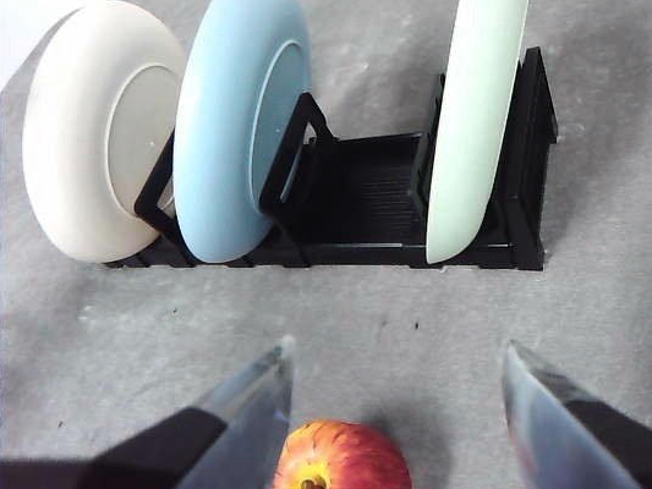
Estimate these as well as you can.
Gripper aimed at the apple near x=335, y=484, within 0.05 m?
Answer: no
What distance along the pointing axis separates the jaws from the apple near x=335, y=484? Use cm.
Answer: 8.9 cm
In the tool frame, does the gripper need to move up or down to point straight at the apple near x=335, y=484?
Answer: down
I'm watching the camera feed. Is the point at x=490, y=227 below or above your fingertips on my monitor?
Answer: above
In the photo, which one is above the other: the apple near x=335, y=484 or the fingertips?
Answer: the fingertips
